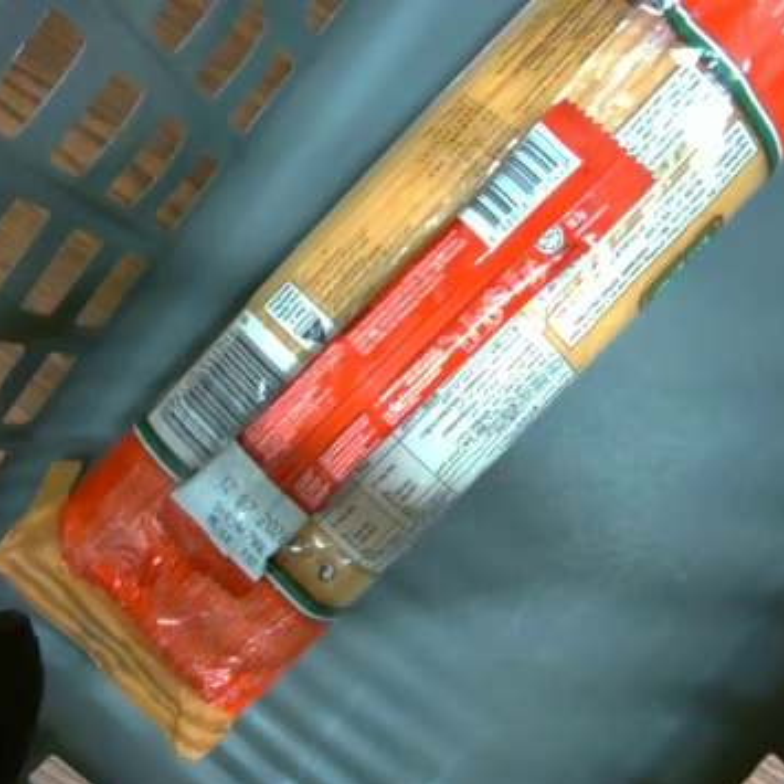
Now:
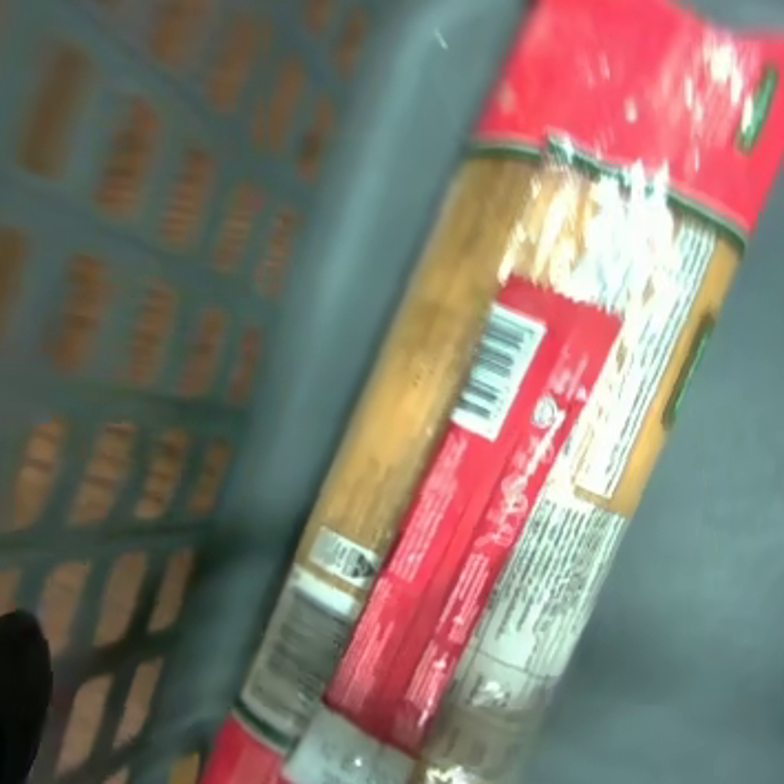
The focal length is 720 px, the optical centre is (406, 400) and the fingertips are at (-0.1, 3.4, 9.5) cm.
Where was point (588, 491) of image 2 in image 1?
[555, 333]
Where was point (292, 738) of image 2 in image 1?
[190, 468]
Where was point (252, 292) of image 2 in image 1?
[300, 15]
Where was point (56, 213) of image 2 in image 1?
out of view
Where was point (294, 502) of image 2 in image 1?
[257, 260]
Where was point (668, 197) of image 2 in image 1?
[738, 86]
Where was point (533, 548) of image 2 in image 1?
[485, 367]
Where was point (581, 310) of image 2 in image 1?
[621, 157]
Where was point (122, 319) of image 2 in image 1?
out of view
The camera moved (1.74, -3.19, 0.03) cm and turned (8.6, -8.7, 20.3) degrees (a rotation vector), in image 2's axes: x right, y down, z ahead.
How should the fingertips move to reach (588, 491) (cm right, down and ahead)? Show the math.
Same point in image 1: (555, 333)
Lens distortion: small
With the camera's turn undone = (555, 333) rotated by (-8.6, 8.7, -20.3) degrees = (655, 370)
Parallax in y = 370 − 491 = -121 px
Pixels from centre = 370 − 400 = -30 px
Depth = (focal length × move down − pixels from centre × move ahead) / parallax = (720 × (-3.19) − (-30) × 0.03) / (-121) = (-2296.8 − (-0.9)) / (-121) = -2295.9 / (-121) = 19.0 cm
Right of the camera = (x − centre x) × depth / focal length = (588 − 406) × 19.0 / 720 = 4.8 cm
Down from the camera = (y − centre y) × depth / focal length = (491 − 400) × 19.0 / 720 = 2.4 cm
From the fingertips = (right, down, depth) − fingertips = (4.8, 2.4, 19.0) − (-0.1, 3.4, 9.5) = (4.9, -1.0, 9.5) cm
If I closed now, would that point be between the fingertips? no
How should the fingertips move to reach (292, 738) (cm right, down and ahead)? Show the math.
Same point in image 1: (190, 468)
Lens distortion: small
With the camera's turn undone = (190, 468) rotated by (-8.6, 8.7, -20.3) degrees = (353, 626)
Parallax in y = 626 − 738 = -112 px
Pixels from centre = 626 − 400 = 226 px
Depth = (focal length × move down − pixels from centre × move ahead) / parallax = (720 × (-3.19) − 226 × 0.03) / (-112) = (-2296.8 − 6.78) / (-112) = -2303.58 / (-112) = 20.6 cm
Right of the camera = (x − centre x) × depth / focal length = (292 − 406) × 20.6 / 720 = -3.3 cm
Down from the camera = (y − centre y) × depth / focal length = (738 − 400) × 20.6 / 720 = 9.7 cm
From the fingertips = (right, down, depth) − fingertips = (-3.3, 9.7, 20.6) − (-0.1, 3.4, 9.5) = (-3.2, 6.3, 11.1) cm
If I closed now, would that point be between the fingertips? no
